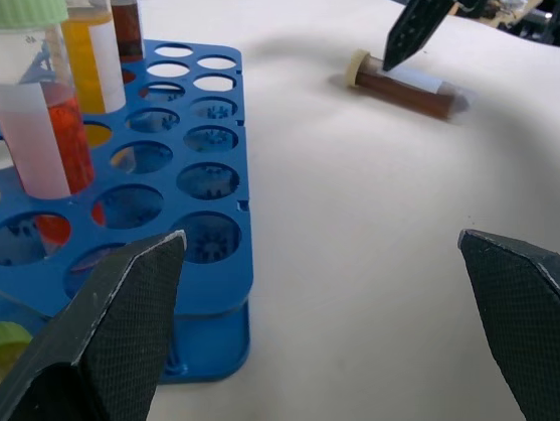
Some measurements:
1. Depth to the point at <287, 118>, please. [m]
Roughly 0.304 metres.
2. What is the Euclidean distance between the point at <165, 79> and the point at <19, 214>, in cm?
roughly 13.2 centimetres
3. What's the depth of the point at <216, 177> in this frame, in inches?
The point at <216, 177> sits about 7.3 inches away.
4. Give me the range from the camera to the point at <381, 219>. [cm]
The depth is 22.1 centimetres.
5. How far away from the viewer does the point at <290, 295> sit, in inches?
The point at <290, 295> sits about 6.9 inches away.
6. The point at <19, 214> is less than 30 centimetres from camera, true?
yes
